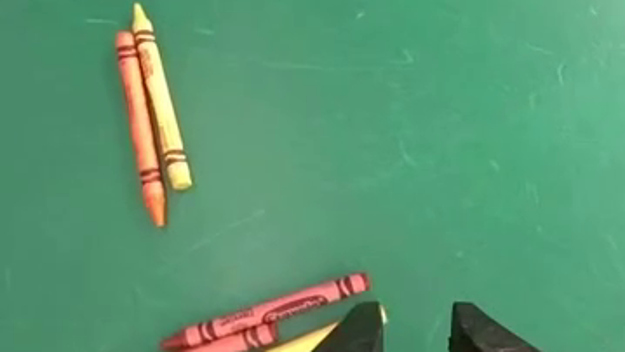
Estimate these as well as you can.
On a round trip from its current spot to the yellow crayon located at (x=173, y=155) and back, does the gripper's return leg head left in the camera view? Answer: No
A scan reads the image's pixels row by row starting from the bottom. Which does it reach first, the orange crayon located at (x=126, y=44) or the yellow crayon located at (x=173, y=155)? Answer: The yellow crayon
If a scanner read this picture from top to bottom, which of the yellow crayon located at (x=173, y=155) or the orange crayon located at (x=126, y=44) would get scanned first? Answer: The orange crayon
